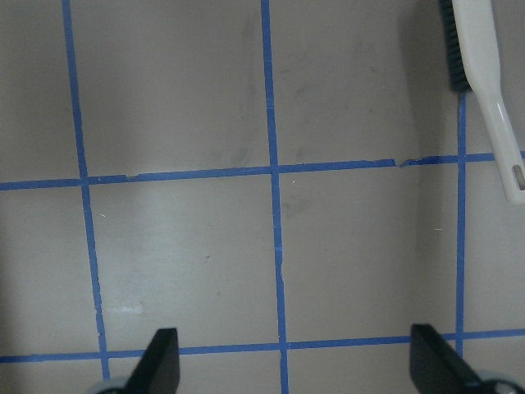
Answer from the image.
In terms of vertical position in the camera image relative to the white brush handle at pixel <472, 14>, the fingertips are further down.
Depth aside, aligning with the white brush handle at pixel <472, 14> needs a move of 21cm right and 23cm up.
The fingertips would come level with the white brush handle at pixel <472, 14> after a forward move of 27cm.
